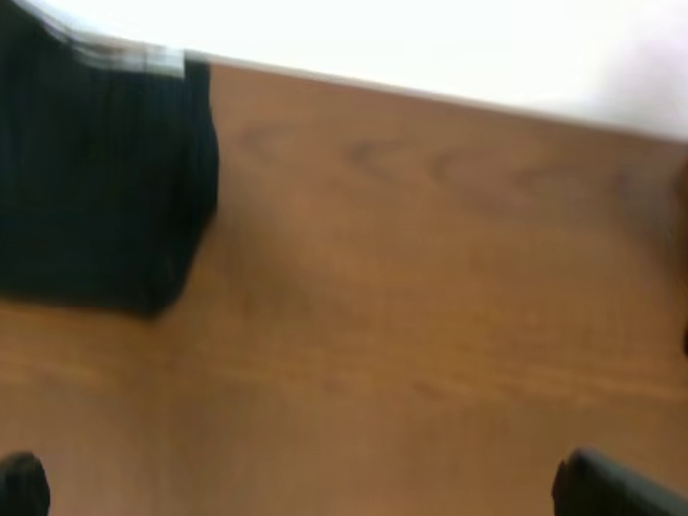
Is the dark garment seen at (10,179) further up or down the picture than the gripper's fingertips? up
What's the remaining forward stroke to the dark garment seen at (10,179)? roughly 35.2 centimetres
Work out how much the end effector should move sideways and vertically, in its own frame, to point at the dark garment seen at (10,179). 23.2 centimetres left, then 3.9 centimetres down
